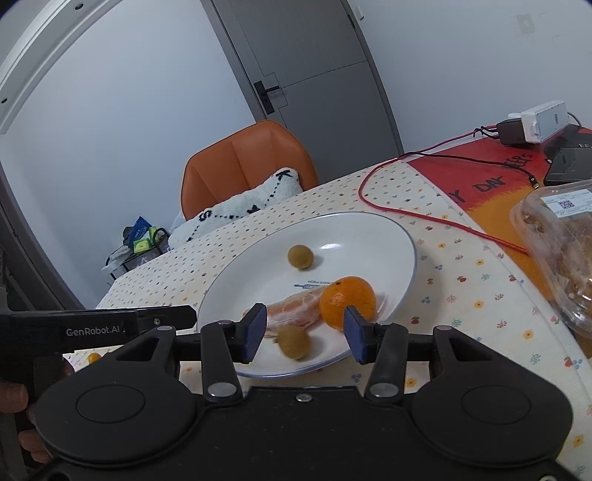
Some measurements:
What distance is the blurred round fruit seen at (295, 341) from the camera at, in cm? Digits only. 19.6
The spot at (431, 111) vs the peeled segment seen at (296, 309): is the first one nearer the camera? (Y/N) N
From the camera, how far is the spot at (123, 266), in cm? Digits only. 194.2
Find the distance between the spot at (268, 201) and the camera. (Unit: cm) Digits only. 85.6
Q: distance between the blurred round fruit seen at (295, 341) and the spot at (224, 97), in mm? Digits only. 1833
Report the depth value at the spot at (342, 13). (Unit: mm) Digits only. 1349
